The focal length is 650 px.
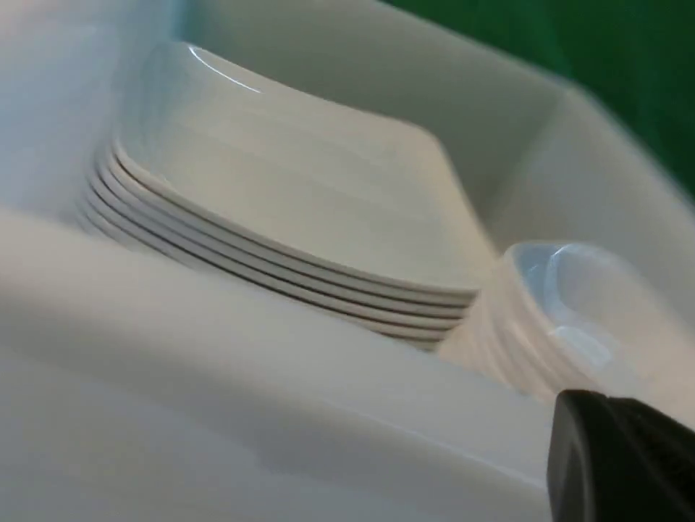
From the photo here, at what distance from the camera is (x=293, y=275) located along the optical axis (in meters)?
0.310

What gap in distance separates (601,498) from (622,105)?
606mm

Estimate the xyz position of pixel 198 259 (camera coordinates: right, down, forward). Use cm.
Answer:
(-6.9, 0.0, 30.7)

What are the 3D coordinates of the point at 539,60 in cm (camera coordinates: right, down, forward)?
(17.6, -18.4, 60.0)

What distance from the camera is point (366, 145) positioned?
45.8 centimetres

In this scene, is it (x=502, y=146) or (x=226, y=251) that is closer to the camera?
(x=226, y=251)

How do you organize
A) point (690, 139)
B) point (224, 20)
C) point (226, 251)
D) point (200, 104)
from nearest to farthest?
point (226, 251) → point (200, 104) → point (224, 20) → point (690, 139)

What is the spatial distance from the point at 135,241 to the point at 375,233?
4.98 inches

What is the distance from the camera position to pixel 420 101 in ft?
1.846

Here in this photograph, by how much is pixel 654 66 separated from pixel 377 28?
0.866 feet

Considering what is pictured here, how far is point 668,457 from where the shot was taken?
93mm

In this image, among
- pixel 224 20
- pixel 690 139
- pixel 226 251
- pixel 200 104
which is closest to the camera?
pixel 226 251

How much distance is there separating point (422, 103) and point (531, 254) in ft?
0.974

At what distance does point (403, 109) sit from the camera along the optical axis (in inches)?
22.27

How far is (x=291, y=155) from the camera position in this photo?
40.8 centimetres

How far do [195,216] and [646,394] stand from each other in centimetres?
20.7

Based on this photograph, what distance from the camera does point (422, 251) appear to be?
360 millimetres

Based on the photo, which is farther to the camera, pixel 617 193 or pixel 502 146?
pixel 502 146

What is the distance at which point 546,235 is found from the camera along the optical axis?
515 mm

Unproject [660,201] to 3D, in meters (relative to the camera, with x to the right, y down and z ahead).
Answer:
(0.195, -0.037, 0.405)

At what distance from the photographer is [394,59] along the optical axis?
1.787 feet

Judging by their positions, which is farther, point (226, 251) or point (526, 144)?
point (526, 144)

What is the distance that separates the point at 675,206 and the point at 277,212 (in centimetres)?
24.2
